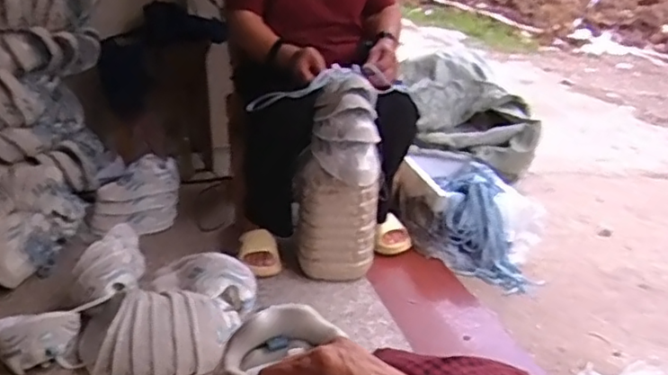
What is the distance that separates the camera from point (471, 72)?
217.1 cm

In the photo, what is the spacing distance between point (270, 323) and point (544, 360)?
0.908 m

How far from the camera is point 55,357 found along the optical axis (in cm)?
112.7

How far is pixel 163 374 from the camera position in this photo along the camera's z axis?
1092 millimetres

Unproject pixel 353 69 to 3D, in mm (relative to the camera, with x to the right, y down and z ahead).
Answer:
(41, -255, 1376)

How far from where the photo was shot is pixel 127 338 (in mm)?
1077

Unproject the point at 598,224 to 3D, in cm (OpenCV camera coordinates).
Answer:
(83.0, 12.0, 198.6)

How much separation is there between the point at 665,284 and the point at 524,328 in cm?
55.1

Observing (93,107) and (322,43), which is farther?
(93,107)

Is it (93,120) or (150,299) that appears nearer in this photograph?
(150,299)

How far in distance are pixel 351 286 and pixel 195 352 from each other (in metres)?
0.443

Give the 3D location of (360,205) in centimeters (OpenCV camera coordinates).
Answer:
(5.5, 4.1, 135.1)

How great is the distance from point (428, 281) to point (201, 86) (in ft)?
3.349

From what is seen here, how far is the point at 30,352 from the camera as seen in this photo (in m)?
1.099

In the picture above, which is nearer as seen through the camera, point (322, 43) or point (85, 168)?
point (322, 43)

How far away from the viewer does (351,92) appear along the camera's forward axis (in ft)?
4.227

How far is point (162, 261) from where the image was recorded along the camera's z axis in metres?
1.610

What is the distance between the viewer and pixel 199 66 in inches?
77.92

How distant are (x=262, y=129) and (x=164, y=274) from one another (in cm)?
40.2

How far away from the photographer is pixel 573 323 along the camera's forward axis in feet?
4.622

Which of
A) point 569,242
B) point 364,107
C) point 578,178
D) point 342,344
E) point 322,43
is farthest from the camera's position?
point 578,178

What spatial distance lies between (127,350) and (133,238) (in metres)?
0.384

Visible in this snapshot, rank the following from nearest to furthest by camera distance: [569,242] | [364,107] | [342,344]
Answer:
1. [342,344]
2. [364,107]
3. [569,242]
